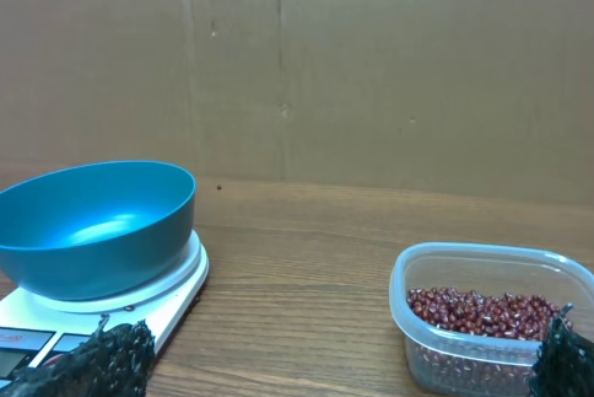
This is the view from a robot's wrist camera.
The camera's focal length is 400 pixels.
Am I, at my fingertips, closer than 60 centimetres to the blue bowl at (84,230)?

Yes

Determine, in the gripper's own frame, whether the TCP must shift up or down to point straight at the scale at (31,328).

Down

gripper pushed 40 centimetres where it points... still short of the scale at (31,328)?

No

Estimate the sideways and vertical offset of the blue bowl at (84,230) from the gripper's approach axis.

Left: 26.7 centimetres and down: 12.1 centimetres

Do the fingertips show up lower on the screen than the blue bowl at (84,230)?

Yes

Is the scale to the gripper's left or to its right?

left

